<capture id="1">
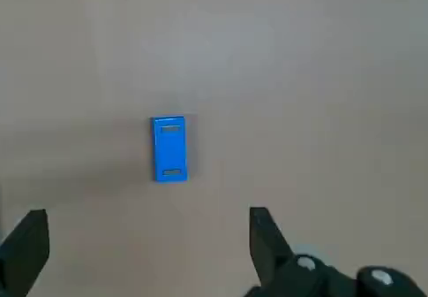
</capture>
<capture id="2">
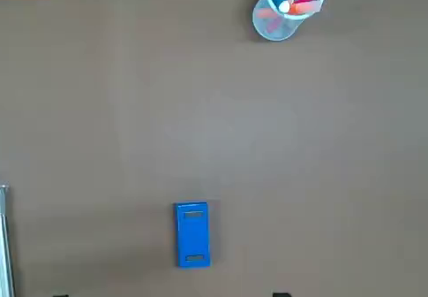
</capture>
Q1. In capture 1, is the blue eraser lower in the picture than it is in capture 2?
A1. No

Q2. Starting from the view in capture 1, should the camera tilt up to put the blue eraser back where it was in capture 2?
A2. Yes

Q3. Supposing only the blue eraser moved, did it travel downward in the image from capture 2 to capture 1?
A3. No

